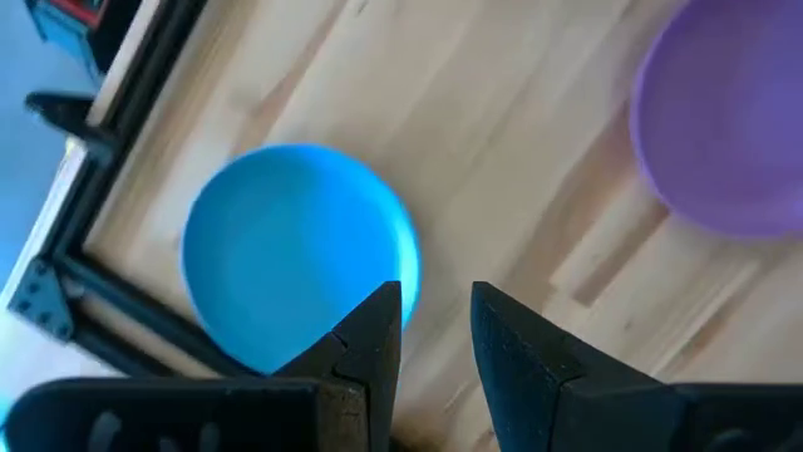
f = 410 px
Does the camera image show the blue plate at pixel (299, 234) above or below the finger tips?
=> above
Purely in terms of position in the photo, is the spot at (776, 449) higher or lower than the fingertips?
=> lower
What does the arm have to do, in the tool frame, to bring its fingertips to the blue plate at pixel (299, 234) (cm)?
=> 10.1 to the left; 6.8 down; 23.1 forward
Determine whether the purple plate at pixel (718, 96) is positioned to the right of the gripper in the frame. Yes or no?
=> yes
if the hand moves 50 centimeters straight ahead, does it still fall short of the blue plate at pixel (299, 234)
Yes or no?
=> no
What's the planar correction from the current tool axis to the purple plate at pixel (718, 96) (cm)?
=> 23.1 to the right; 4.6 up
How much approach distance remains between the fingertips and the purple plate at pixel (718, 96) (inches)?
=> 9.0
